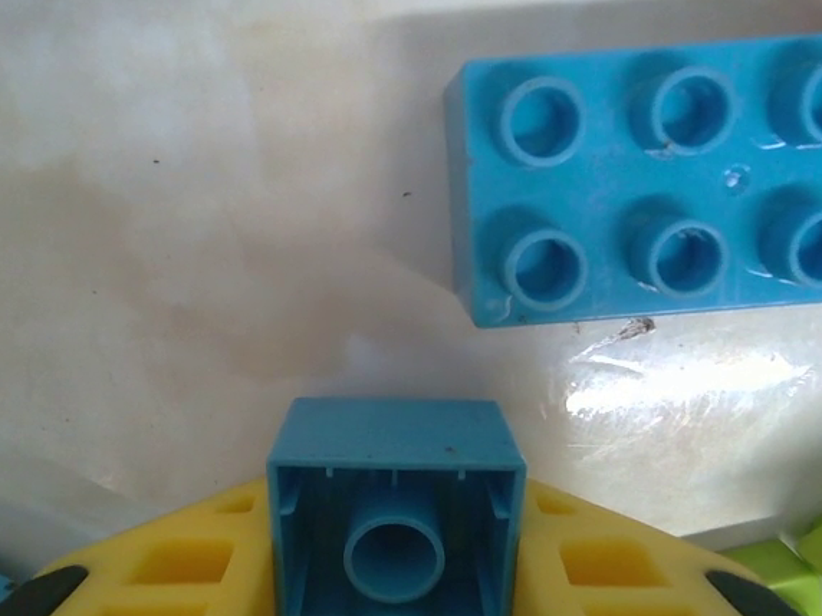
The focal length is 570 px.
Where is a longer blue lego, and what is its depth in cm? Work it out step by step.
Pixel: (666, 180)
Endpoints: (648, 48), (668, 312)
Apparent size = sqrt((668 - 648)^2 + (312 - 48)^2) = 265 px
Real size ≈ 3.1 cm
Depth = focal length * real size / apparent size = 570 * 3.1 / 265 = 6.7 cm
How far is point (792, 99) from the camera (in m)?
0.061
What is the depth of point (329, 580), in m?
0.075
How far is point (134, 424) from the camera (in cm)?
9.3
